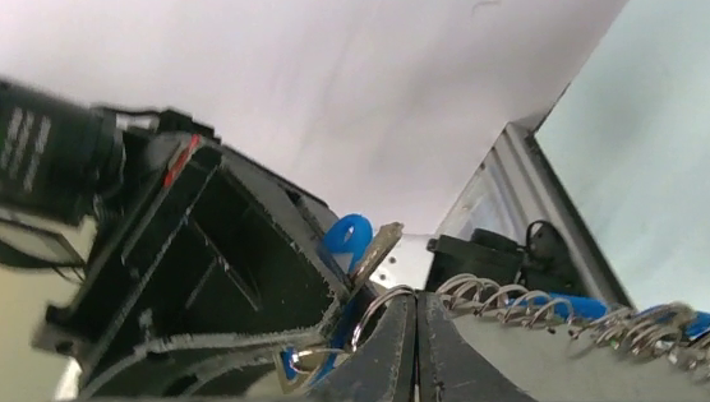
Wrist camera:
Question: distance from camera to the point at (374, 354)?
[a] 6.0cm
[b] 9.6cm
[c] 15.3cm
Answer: b

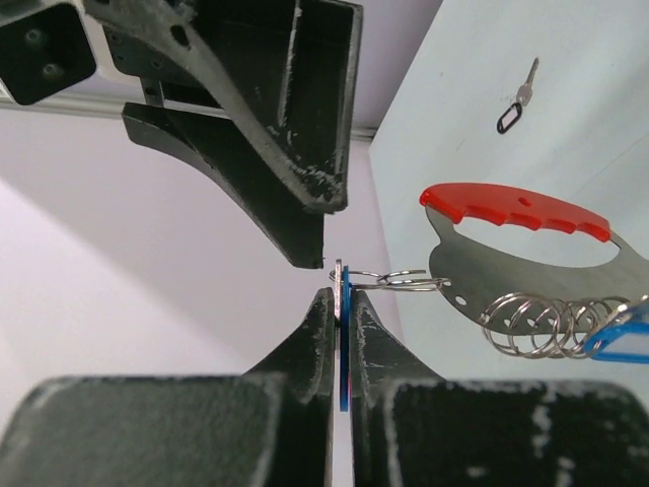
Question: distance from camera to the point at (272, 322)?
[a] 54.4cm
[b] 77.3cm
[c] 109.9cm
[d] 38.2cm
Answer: b

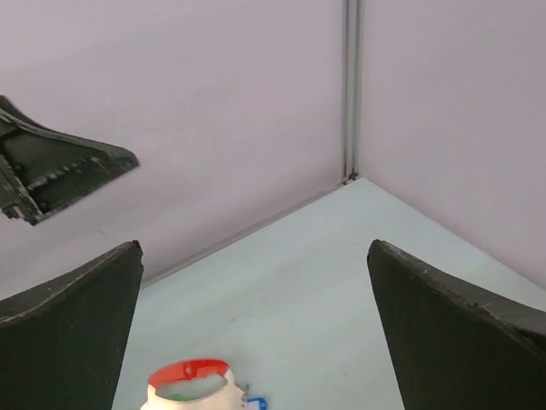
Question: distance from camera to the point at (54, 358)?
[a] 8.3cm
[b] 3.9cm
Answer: a

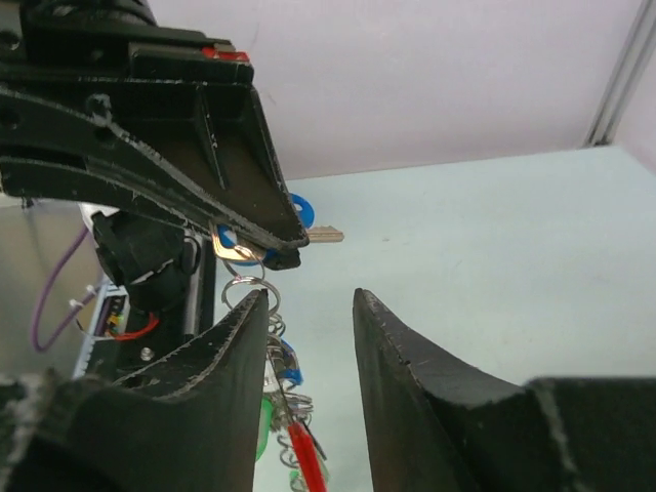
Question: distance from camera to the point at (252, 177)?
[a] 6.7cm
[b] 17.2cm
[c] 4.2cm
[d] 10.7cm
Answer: b

